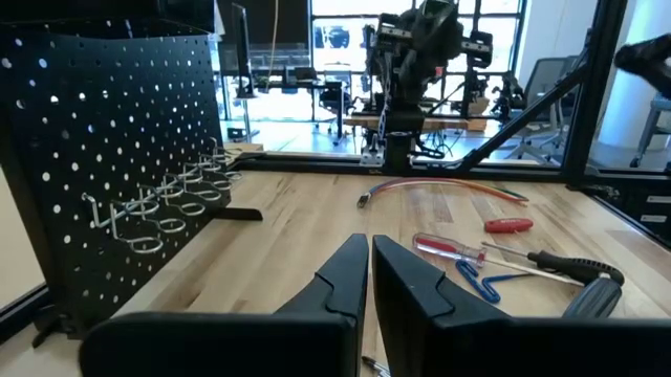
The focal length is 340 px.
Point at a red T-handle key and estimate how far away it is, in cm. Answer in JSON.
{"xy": [504, 225], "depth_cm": 53.0}
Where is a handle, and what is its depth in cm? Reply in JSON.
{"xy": [583, 270], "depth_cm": 40.4}
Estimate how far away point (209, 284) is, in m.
0.41
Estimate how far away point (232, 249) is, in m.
0.48
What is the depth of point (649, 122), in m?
3.14
